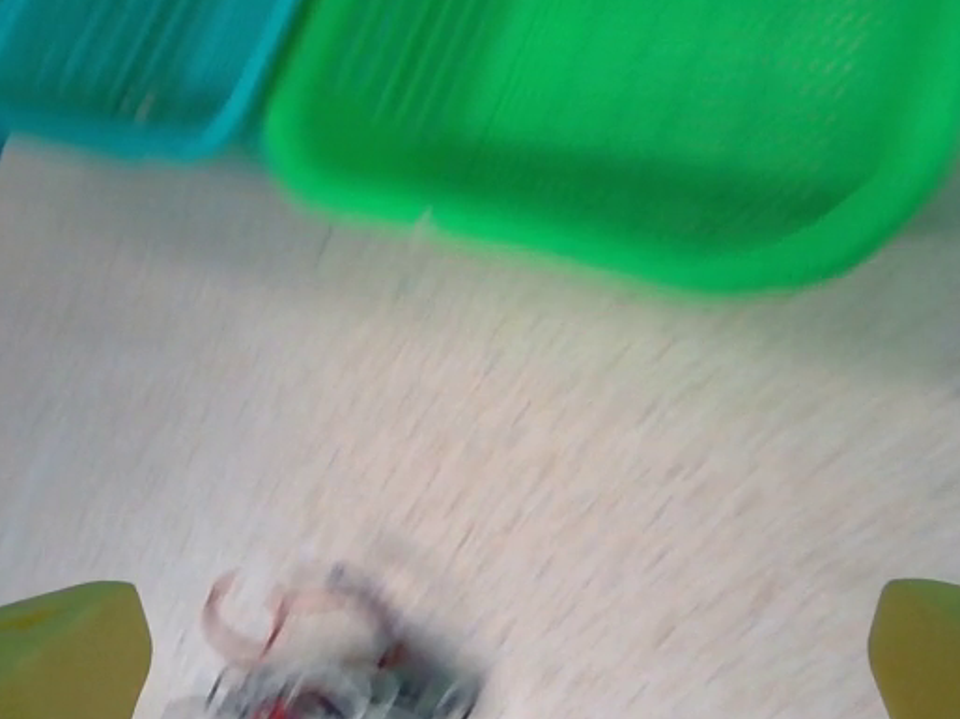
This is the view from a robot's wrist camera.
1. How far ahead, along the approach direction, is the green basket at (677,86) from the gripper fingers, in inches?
11.3 inches
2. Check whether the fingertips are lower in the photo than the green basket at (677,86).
yes
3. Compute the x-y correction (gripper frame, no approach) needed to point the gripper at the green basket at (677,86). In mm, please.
81 millimeters to the right, then 31 millimeters up
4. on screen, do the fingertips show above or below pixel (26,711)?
above
